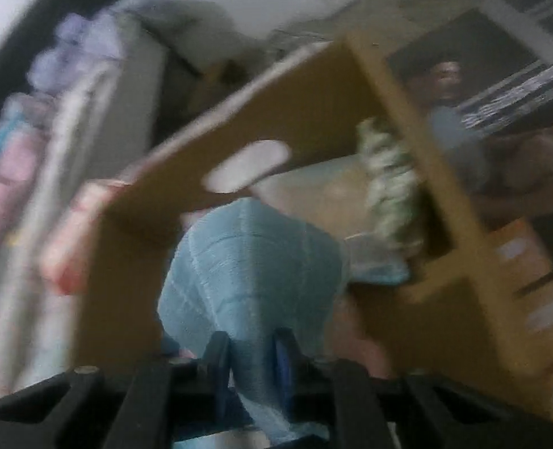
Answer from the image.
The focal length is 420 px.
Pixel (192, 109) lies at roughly 1.476 m from the camera.
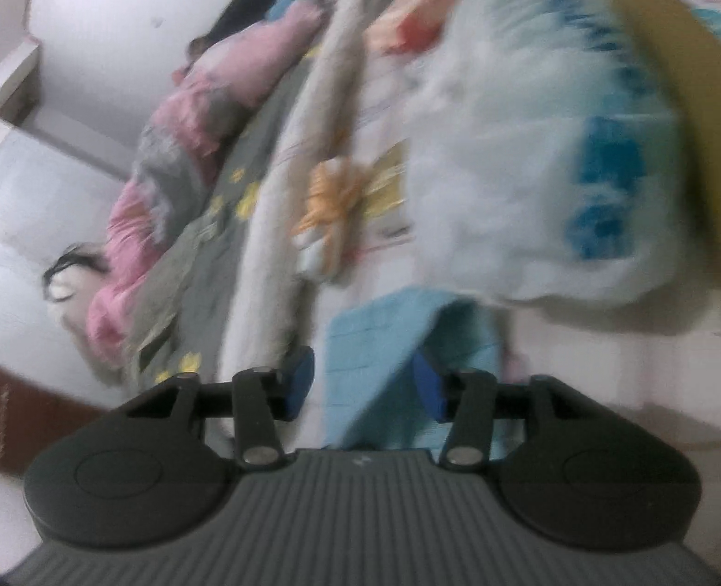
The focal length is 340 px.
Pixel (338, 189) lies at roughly 0.331 m from the camera.
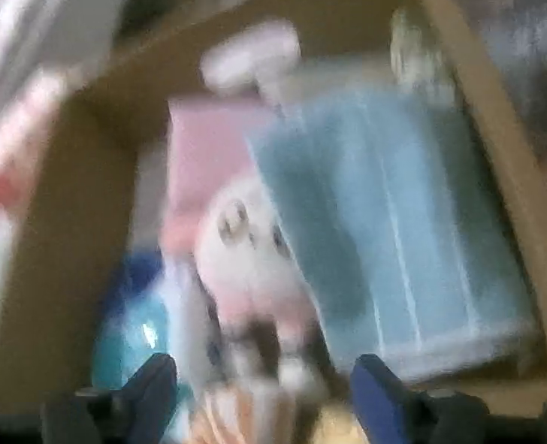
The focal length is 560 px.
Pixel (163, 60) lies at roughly 0.408 m from the camera.
